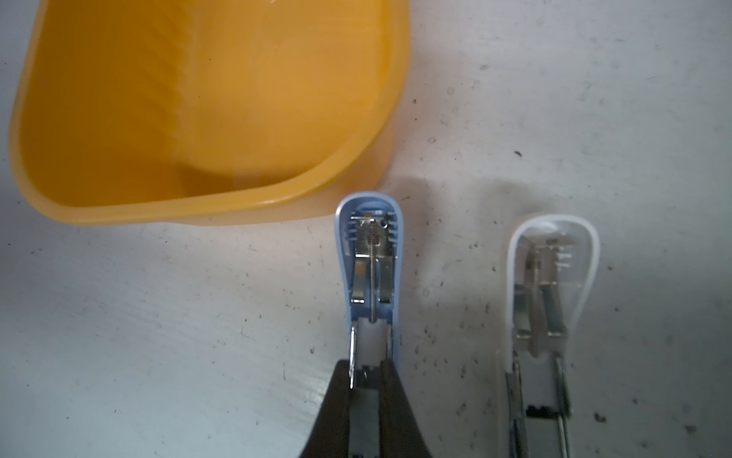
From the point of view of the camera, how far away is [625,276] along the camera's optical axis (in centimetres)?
11.3

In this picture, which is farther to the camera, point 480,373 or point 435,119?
point 435,119

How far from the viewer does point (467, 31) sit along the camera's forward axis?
0.15 m

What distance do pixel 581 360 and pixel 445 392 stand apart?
0.06 m

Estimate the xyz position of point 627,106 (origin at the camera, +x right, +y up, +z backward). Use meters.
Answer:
(0.129, 0.054, -0.126)

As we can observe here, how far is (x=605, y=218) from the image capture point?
11.8 cm

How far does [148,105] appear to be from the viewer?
15.3 centimetres

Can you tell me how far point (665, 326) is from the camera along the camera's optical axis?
0.11 meters

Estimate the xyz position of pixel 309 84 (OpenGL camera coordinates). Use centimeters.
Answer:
(-3.4, 8.1, -15.9)

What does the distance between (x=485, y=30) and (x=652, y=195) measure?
4.50 inches

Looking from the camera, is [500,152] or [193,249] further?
[193,249]

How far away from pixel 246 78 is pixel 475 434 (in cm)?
22.3

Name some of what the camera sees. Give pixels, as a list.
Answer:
- blue stapler (370, 253)
- clear stapler (554, 270)

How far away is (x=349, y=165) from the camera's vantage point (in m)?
0.07

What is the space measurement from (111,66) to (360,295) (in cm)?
17.3

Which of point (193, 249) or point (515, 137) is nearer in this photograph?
point (515, 137)

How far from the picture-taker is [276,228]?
0.482 feet

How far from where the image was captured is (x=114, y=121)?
13.5 centimetres
